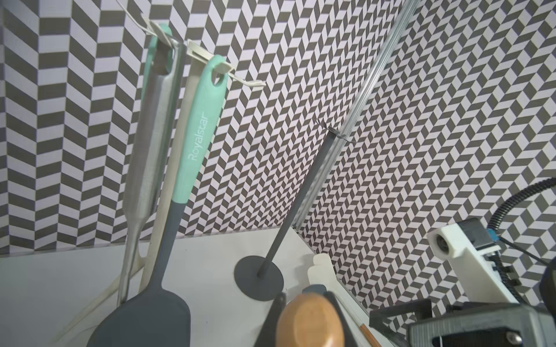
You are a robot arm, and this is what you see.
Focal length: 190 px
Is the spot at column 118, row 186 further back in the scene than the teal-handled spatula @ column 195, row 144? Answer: Yes.
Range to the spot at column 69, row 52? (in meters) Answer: 0.27 m.
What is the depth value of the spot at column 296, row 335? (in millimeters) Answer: 60 mm.
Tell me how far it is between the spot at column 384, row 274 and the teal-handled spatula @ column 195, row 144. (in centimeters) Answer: 70 cm.
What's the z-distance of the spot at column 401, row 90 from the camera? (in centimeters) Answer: 65 cm.
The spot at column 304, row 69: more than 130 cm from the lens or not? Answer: No.
